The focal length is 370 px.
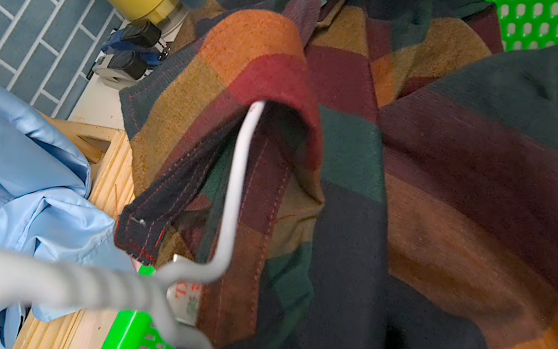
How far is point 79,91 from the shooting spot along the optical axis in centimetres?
59.8

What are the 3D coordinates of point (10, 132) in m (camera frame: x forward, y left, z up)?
(0.259, 0.211, 0.031)

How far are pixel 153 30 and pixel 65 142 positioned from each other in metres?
0.20

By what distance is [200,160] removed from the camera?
0.395 ft

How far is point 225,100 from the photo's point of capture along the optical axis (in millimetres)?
113

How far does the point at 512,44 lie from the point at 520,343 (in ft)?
0.58

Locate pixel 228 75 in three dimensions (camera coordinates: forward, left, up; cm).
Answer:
(11.6, 1.7, 2.9)

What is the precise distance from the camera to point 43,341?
33.3 cm

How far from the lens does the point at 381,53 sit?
0.633 feet

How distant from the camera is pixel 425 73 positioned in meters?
0.20

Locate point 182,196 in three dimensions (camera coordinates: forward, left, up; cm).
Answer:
(12.5, 3.4, -0.7)

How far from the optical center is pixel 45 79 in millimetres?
546

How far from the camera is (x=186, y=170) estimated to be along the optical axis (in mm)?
120

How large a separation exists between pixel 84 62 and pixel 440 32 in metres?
0.59

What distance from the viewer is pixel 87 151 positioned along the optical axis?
0.41m
